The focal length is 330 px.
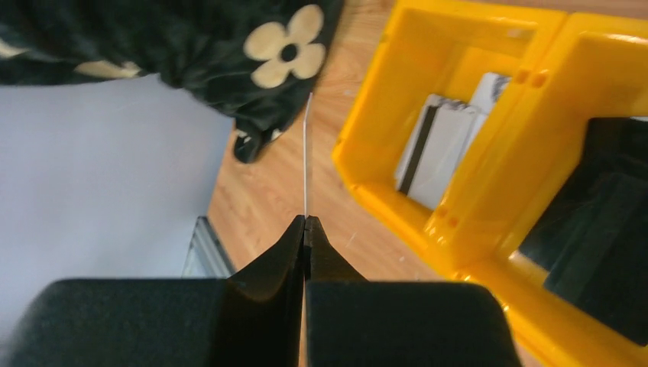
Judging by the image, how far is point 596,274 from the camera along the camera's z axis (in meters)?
0.20

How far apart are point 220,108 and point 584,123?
0.40 meters

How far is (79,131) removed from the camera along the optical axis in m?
0.54

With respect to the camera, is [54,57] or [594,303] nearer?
[594,303]

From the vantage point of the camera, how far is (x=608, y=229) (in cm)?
19.7

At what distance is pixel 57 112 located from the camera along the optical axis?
51.6 centimetres

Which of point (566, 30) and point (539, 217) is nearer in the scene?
point (566, 30)

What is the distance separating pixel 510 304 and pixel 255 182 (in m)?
0.42

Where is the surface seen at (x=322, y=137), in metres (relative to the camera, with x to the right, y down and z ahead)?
(0.002, -0.057, 0.426)

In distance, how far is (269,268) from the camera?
0.09 metres

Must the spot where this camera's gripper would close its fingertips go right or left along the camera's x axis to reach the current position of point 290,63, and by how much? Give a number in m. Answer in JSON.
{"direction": "left", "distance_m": 0.031}

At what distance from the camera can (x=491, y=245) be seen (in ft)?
0.75

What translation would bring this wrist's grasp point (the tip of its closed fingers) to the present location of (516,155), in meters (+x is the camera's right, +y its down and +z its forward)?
(0.114, -0.034, 0.032)

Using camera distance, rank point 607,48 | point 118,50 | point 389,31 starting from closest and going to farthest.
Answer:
1. point 607,48
2. point 389,31
3. point 118,50

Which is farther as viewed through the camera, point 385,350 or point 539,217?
point 539,217

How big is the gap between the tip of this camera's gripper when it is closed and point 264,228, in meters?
0.38

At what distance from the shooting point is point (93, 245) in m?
0.65

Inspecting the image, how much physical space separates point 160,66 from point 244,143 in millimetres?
196

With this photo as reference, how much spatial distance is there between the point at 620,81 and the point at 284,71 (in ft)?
1.05

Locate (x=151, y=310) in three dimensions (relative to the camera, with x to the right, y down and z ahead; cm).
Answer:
(-1.6, 1.2, 3.2)

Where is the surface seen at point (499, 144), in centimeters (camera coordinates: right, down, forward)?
(9.8, -2.1, 18.0)

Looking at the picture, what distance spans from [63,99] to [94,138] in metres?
0.07

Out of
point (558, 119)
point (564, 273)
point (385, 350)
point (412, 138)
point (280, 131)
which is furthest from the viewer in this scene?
point (280, 131)

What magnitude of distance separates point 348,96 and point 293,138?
0.12m

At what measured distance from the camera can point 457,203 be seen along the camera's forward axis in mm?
196

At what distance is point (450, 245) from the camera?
7.84 inches

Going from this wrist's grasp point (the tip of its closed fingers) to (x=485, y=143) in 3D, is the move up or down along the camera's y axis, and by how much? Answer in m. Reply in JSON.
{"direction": "up", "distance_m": 0.041}
